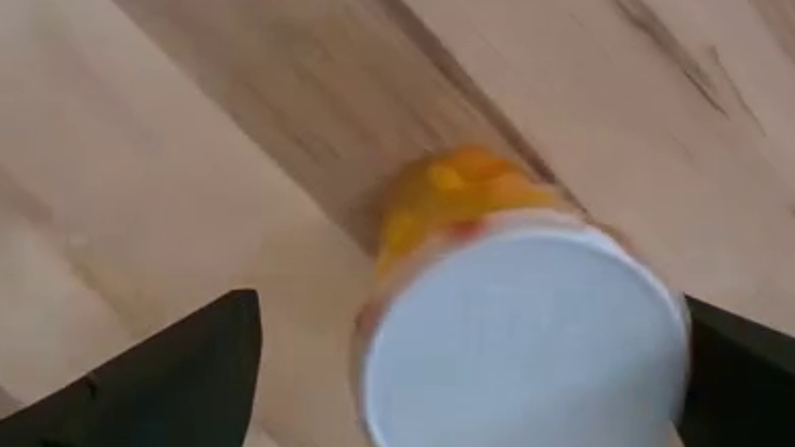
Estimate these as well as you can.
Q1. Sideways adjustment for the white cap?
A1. right by 0.6 centimetres

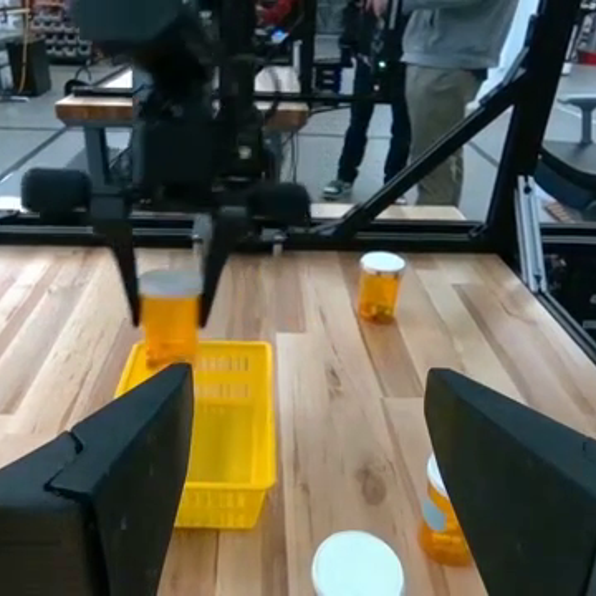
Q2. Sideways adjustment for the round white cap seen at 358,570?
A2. right by 3.4 centimetres

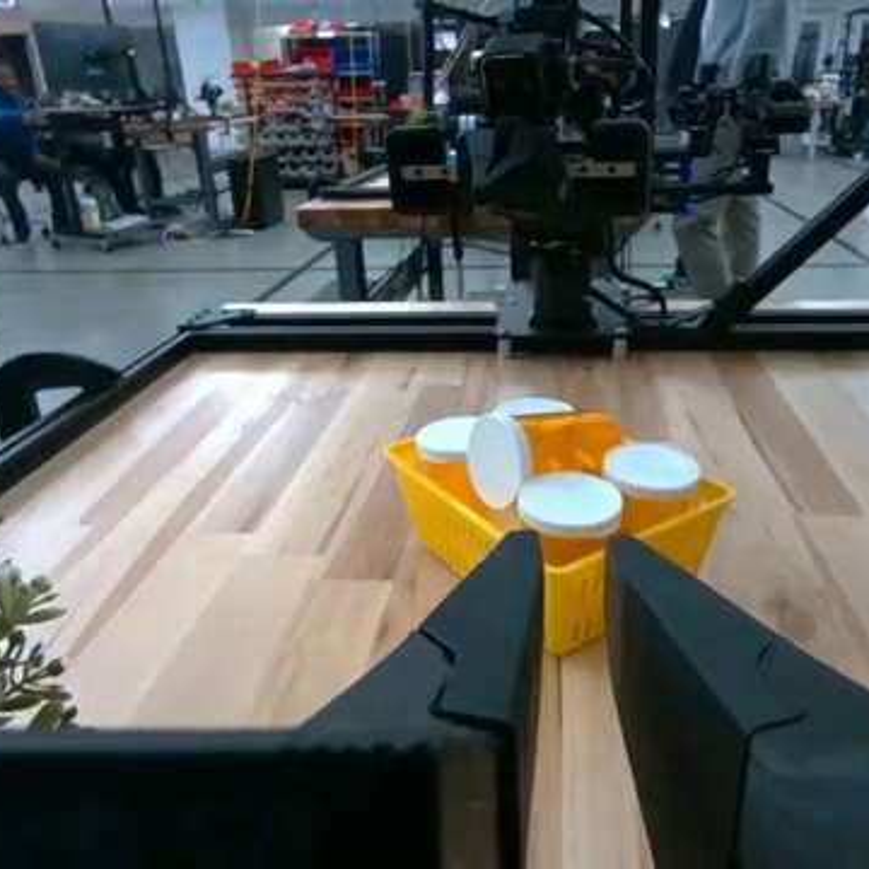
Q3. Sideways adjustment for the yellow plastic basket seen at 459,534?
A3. left by 3.4 centimetres

